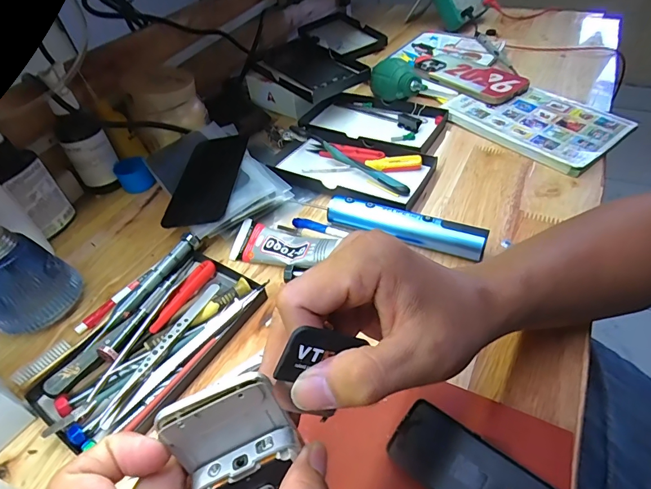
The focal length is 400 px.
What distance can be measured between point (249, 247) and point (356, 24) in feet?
2.094

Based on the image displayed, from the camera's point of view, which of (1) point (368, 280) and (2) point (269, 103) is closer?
(1) point (368, 280)

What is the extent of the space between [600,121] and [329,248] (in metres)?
0.396

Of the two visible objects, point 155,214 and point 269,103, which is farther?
point 269,103

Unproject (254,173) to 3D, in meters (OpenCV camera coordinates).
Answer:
(-0.075, -0.076, 0.428)

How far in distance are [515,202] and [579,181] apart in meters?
0.083

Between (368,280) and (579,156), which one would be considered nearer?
(368,280)

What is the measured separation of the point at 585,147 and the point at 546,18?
445mm

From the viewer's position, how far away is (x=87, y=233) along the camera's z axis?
17.94 inches

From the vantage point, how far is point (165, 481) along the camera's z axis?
164 mm

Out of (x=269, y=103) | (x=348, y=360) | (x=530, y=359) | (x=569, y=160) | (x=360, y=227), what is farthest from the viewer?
(x=269, y=103)

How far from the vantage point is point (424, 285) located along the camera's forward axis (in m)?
0.180

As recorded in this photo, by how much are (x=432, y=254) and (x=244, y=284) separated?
178 millimetres

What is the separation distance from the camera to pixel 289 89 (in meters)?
0.556

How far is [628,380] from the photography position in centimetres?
41.5

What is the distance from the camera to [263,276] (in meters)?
0.385

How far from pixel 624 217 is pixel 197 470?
1.064 ft

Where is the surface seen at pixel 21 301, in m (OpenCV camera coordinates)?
(-0.262, 0.049, 0.345)

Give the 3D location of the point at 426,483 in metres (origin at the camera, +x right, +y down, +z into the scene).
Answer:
(0.061, 0.145, 0.243)

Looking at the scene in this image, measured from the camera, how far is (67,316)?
1.227ft

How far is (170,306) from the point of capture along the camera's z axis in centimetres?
35.0

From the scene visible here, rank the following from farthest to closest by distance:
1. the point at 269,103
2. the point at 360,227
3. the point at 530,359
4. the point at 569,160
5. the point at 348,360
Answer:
the point at 269,103 > the point at 569,160 > the point at 360,227 > the point at 530,359 > the point at 348,360

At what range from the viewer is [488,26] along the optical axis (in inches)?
31.58
